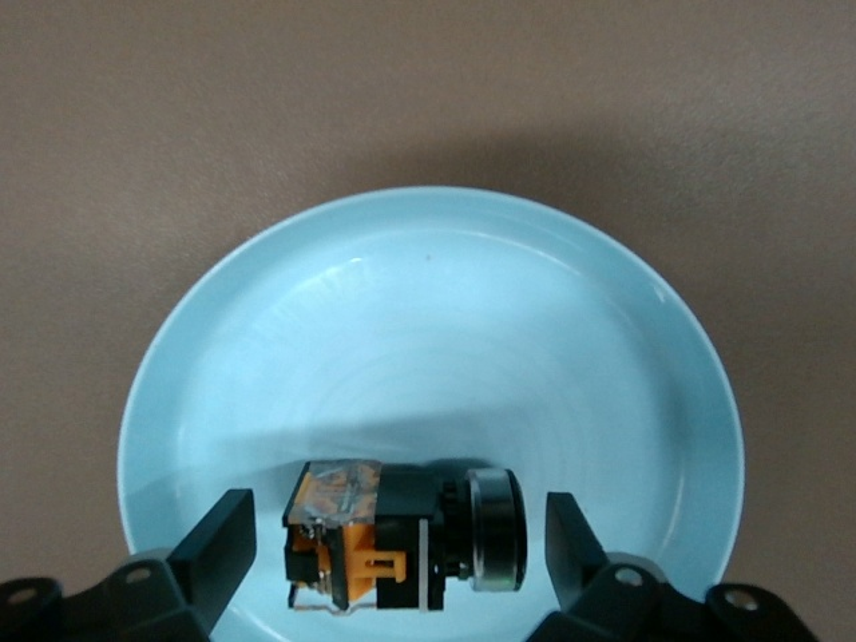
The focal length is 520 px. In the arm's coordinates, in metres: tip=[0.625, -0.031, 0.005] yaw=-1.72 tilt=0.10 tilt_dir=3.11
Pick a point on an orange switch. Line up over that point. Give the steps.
Orange switch: pixel (401, 531)
Spot straight below the gripper: (399, 522)
Gap right in the image ≈ 0.002 m
Gap up in the image ≈ 0.011 m
Image right, in the arm's axes = (cos(yaw), sin(yaw)) = (cos(-1.72), sin(-1.72)) = (-0.149, -0.989)
Image up, in the arm's axes = (-sin(yaw), cos(yaw)) = (0.989, -0.149)
Move = gap right · image right + gap up · image up = 0.002 · (-0.149, -0.989) + 0.011 · (0.989, -0.149) = (0.011, -0.004) m
Goal = tip + move = (0.625, -0.031) + (0.011, -0.004) = (0.636, -0.035) m
Distance to move = √(0.011² + (-0.004)²) = 0.012 m
Already lined up (within 0.02 m)? 0.012 < 0.02, so yes
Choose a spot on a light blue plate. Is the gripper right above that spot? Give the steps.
Light blue plate: pixel (430, 335)
Spot straight below the gripper: (399, 522)
Gap right in the image ≈ 0.011 m
Gap up in the image ≈ 0.059 m
Image right, in the arm's axes = (cos(yaw), sin(yaw)) = (cos(-1.72), sin(-1.72)) = (-0.149, -0.989)
Image up, in the arm's axes = (-sin(yaw), cos(yaw)) = (0.989, -0.149)
Move = gap right · image right + gap up · image up = 0.011 · (-0.149, -0.989) + 0.059 · (0.989, -0.149) = (0.057, -0.020) m
Goal = tip + move = (0.625, -0.031) + (0.057, -0.020) = (0.682, -0.051) m
Distance to move = √(0.057² + (-0.020)²) = 0.060 m
Lined up (within 0.02 m)? 0.060 ≥ 0.02, so no
